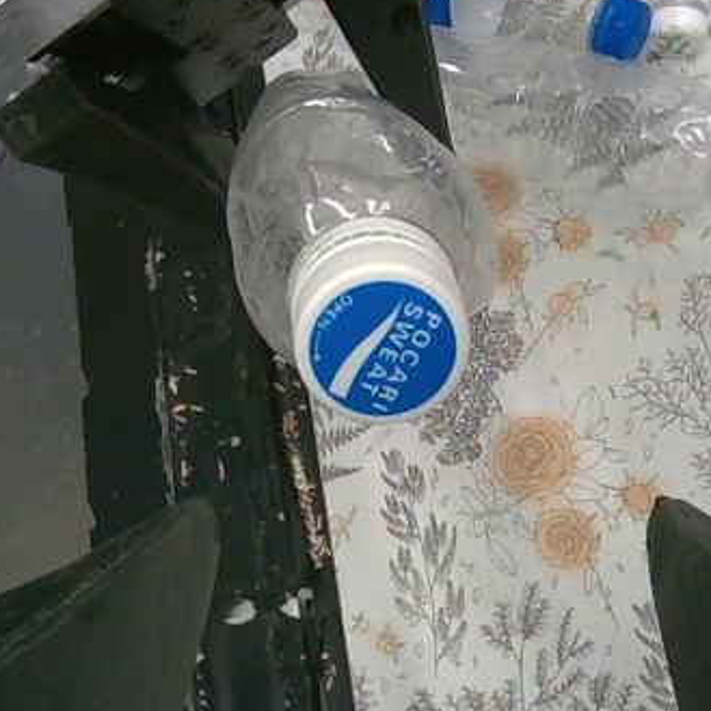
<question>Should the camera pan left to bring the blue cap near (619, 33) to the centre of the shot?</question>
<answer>no</answer>
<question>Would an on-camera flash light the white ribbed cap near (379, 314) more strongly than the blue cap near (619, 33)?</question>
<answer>yes</answer>
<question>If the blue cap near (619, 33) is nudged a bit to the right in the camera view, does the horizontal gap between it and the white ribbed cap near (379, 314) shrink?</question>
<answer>no</answer>
